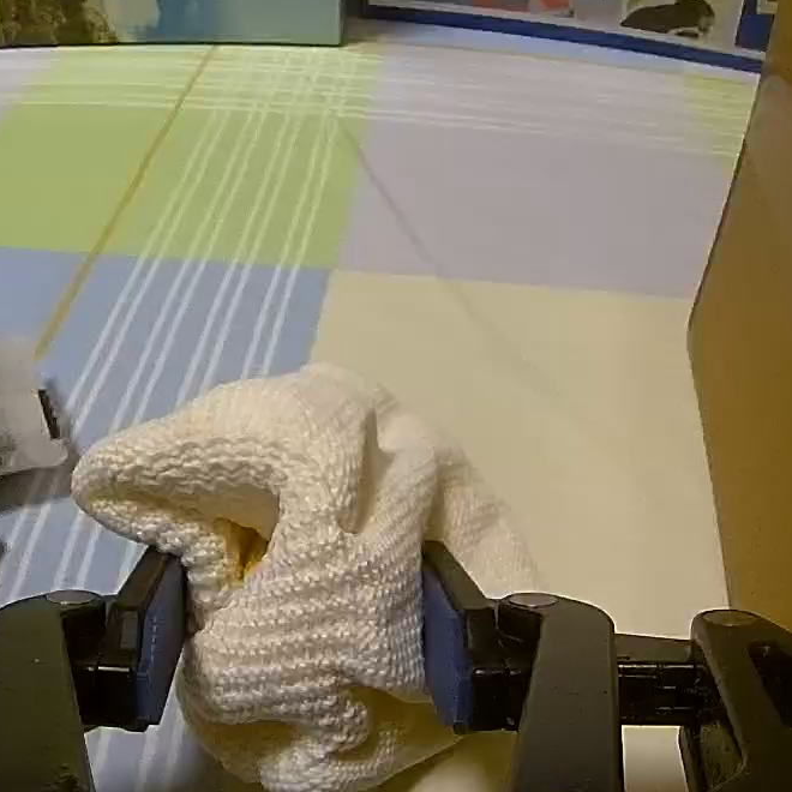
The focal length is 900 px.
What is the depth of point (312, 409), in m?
0.126
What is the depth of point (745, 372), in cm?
19.6
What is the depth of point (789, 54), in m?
0.175
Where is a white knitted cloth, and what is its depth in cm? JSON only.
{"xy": [297, 498], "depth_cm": 12.0}
